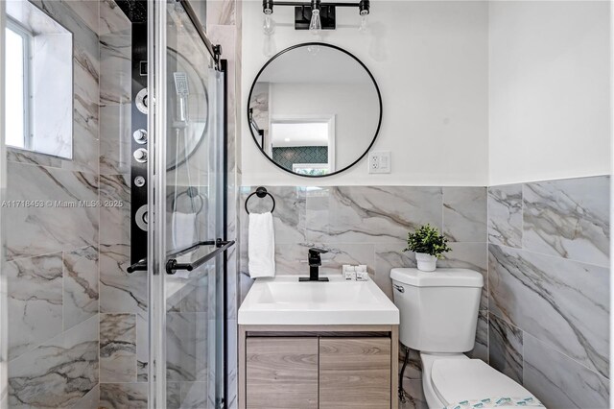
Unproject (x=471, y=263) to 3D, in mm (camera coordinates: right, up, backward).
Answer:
(878, -315, -1692)

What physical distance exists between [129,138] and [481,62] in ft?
5.74

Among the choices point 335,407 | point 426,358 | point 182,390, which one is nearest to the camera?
point 182,390

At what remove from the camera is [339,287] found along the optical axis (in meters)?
1.56

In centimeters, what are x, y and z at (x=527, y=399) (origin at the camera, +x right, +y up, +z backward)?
(78, -69, -112)

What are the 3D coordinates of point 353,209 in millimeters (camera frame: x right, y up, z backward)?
(249, -28, -1698)

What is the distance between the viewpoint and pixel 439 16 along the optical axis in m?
1.71

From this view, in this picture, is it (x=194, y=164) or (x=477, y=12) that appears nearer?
(x=194, y=164)

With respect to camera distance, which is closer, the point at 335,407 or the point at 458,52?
the point at 335,407

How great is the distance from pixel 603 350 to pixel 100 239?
5.49ft

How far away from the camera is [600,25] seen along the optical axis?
1.05 meters

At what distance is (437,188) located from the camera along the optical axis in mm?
1702

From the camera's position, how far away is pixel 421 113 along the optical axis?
5.60 ft

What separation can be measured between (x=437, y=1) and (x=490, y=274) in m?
1.48

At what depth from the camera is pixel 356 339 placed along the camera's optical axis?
47.5 inches

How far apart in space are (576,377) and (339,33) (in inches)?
71.7

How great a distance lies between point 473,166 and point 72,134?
1760 mm

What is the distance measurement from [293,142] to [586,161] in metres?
1.21

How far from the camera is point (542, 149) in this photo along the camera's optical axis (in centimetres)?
132

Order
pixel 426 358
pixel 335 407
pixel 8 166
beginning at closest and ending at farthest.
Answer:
pixel 8 166 → pixel 335 407 → pixel 426 358

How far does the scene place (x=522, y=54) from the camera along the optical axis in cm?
145

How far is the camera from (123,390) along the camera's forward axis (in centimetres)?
109
